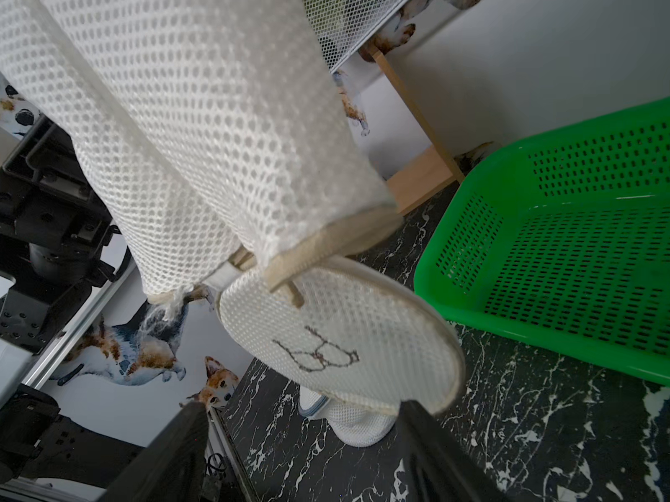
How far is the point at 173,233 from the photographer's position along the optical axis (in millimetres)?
159

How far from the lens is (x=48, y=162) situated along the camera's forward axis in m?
0.181

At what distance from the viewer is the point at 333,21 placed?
1.336 feet

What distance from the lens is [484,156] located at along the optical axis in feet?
2.037

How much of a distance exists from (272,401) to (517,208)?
587 mm

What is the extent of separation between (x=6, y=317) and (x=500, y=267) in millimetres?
600

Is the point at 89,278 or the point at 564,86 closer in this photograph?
the point at 89,278

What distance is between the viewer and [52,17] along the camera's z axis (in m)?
0.113

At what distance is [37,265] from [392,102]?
2.084 ft

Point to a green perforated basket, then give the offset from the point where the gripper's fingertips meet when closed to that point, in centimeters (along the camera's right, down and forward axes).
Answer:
(587, 243), offset (31.5, -6.0, 28.7)

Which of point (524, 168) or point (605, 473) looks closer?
point (605, 473)

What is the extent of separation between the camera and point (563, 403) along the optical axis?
0.308 metres

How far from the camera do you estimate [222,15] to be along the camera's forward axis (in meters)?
0.087

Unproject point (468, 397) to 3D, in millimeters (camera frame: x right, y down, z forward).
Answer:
(162, 169, 366)

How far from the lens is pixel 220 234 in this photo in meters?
0.164

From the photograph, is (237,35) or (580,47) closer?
(237,35)

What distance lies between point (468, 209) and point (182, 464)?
0.452 meters

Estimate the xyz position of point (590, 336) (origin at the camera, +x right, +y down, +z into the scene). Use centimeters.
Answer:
(26.5, 8.5, 32.8)
